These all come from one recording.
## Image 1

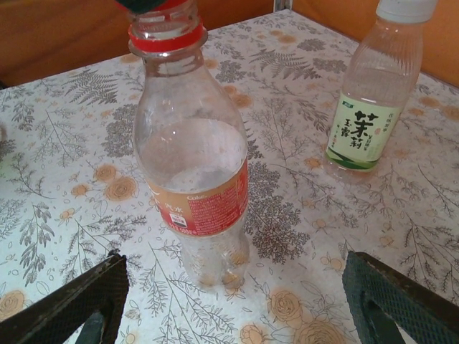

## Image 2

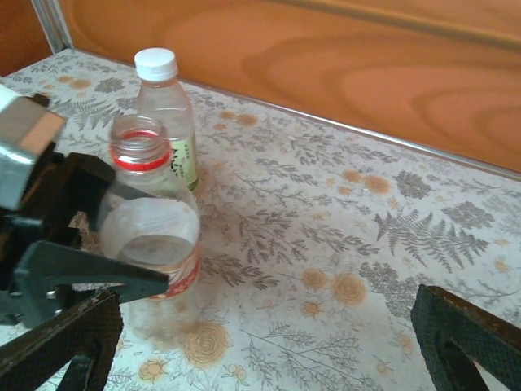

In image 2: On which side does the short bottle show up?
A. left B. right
A
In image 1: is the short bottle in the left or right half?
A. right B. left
A
